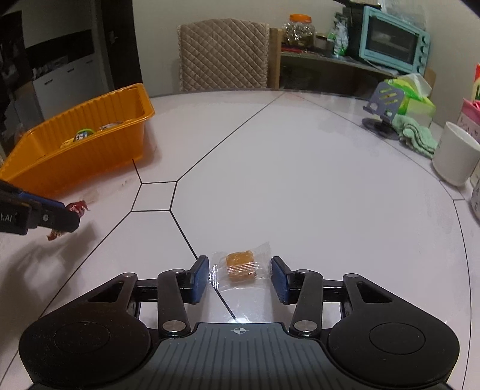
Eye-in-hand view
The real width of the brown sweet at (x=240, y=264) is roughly 2.1cm.
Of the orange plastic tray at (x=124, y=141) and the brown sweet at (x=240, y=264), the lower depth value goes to the brown sweet.
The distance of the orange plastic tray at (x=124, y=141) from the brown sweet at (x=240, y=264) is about 21.3cm.
